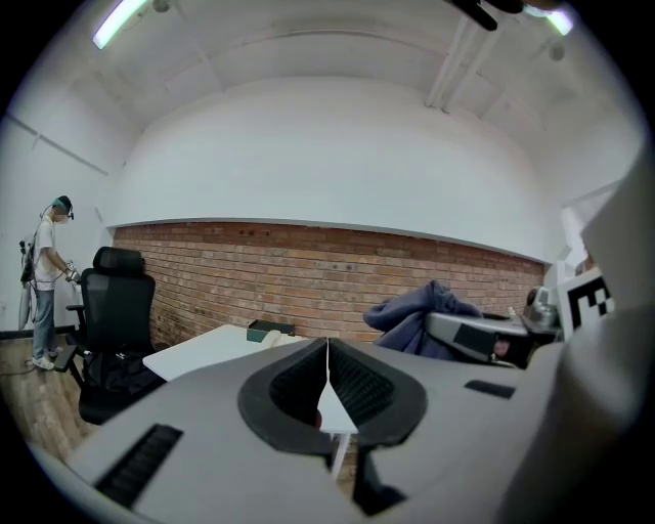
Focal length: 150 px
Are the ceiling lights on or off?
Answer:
Switched on
Depth of the spot at <264, 343> from the viewer? Give it in inches.
Answer:
23.6 in
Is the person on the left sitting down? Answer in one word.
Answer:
No
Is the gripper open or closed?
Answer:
I can't tell for certain, because the photo doesn't clearly show whether the jaws are apart or together.
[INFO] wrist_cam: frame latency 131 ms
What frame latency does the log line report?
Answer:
The log line reports a frame latency of 131 ms.
